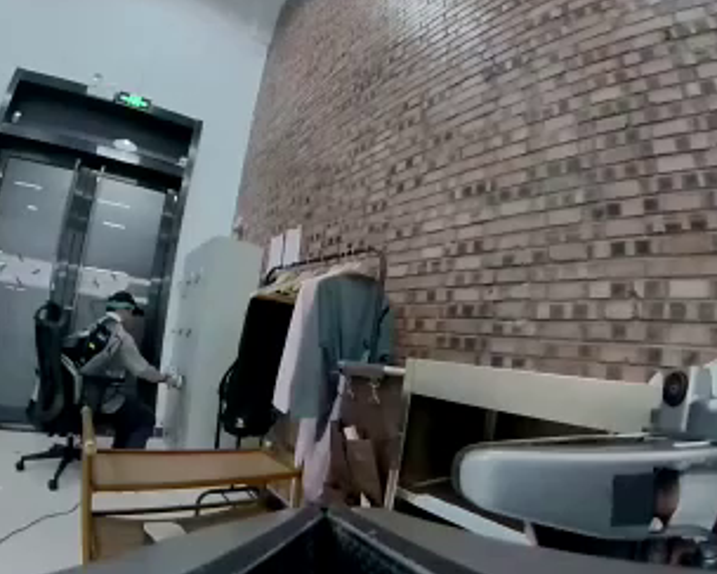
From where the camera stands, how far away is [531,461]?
0.115 meters

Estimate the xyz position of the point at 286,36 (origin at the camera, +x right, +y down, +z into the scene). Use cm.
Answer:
(-72.4, -280.0, 356.1)

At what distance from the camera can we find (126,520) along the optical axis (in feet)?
2.758

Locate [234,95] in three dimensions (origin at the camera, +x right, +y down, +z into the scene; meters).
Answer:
(-1.321, -2.169, 3.654)

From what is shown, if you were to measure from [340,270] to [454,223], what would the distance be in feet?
1.635

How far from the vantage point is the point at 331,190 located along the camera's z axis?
7.230 feet

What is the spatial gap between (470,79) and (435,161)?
42.0cm

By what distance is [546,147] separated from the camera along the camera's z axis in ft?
3.921

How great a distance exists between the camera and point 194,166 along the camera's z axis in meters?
3.337

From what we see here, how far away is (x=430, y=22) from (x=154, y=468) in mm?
2431

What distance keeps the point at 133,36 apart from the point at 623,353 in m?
4.494

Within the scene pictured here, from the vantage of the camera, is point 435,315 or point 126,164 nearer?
point 435,315

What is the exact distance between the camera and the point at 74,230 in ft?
8.887

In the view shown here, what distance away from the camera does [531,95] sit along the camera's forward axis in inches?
49.85

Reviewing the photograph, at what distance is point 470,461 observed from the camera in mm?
130

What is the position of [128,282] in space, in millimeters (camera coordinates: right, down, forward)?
(-2204, -98, 3029)

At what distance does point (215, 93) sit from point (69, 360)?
3105mm

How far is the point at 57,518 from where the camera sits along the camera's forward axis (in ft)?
4.060

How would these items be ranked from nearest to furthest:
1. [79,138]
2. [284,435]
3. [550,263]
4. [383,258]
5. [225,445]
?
[550,263], [383,258], [284,435], [225,445], [79,138]

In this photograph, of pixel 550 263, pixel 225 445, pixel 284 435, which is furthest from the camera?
pixel 225 445

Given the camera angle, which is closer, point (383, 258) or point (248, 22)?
point (383, 258)

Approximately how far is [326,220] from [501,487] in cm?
212.1

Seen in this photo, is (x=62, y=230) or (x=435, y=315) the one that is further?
(x=62, y=230)
